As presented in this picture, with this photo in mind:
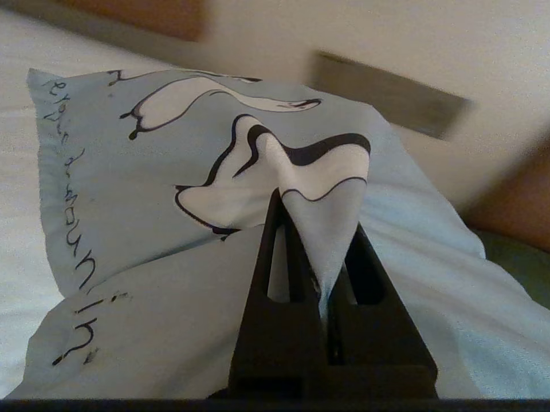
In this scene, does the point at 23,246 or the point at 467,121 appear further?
the point at 467,121

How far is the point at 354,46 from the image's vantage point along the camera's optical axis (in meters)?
0.63

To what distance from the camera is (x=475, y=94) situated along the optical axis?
60.9 centimetres

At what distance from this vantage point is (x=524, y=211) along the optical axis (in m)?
0.76

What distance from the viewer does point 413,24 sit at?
0.56 m

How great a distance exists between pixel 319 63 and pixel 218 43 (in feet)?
0.66

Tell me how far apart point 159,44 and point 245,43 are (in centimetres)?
19.5

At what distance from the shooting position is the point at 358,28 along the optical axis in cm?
60.4

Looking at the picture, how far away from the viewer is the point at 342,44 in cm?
63.5

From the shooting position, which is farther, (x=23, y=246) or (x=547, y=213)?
(x=547, y=213)

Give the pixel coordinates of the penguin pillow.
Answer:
(144, 189)

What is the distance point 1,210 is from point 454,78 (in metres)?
0.71

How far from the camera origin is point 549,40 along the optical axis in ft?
1.68

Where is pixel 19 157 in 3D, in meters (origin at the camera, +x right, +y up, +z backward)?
(-0.374, 0.072, -0.549)

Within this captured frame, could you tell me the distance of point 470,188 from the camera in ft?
2.57

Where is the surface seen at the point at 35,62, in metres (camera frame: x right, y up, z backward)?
(-0.413, 0.247, -0.644)

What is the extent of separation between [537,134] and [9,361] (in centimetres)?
86.4
